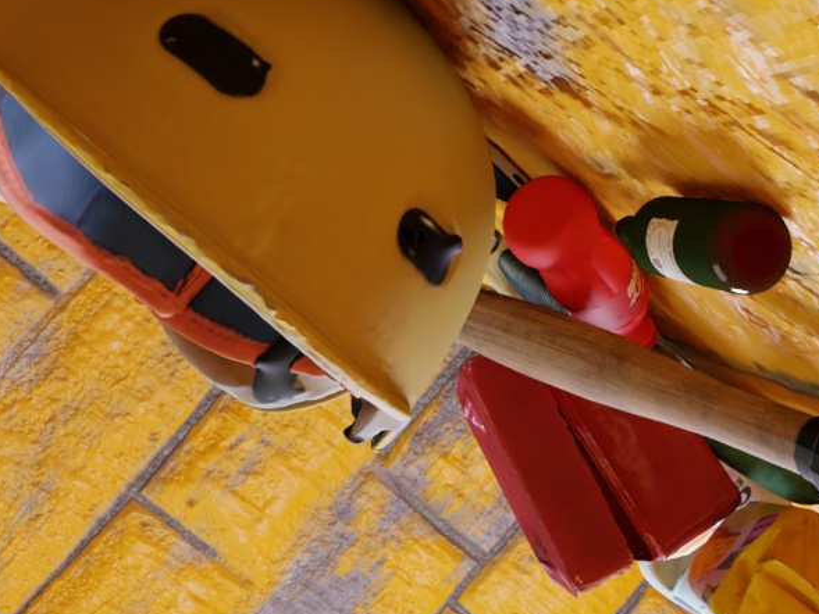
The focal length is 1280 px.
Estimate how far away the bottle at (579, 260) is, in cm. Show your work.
Edge pixels: (512, 193), (654, 344)
Actual size ≈ 8.6 cm
Size in the image = sqrt((654 - 512)^2 + (344 - 193)^2) = 207 px
Depth = focal length * actual size / size in the image = 1280 * 8.6 / 207 = 53.2 cm
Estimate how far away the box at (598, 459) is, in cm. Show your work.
Edge pixels: (479, 355), (598, 583)
Actual size ≈ 13.1 cm
Size in the image = sqrt((598 - 479)^2 + (583 - 355)^2) = 257 px
Depth = focal length * actual size / size in the image = 1280 * 13.1 / 257 = 65.2 cm
